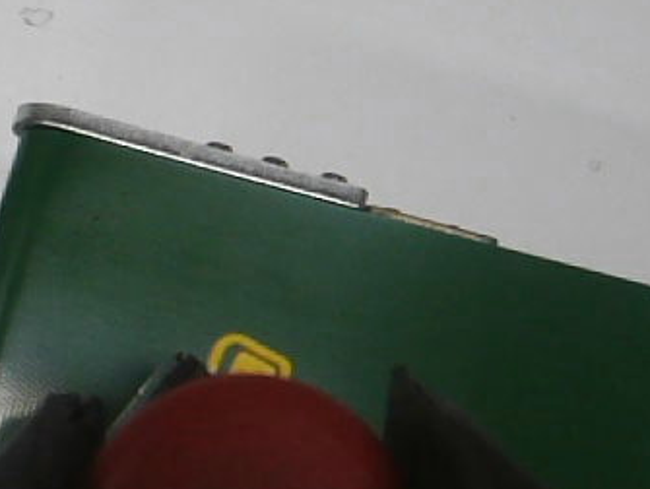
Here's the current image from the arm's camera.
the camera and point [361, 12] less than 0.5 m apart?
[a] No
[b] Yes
[b] Yes

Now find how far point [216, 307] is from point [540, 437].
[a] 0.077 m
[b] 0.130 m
[a] 0.077 m

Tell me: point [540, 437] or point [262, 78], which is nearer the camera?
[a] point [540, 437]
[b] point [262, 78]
[a] point [540, 437]

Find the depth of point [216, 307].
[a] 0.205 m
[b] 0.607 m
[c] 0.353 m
[a] 0.205 m

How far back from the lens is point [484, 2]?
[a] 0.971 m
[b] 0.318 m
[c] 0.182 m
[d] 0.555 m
[b] 0.318 m

